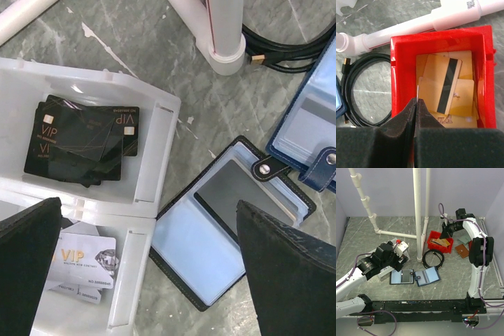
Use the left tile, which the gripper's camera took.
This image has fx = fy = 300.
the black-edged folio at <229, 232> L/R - right
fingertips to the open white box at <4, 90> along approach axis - 6 inches
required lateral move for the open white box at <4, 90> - left
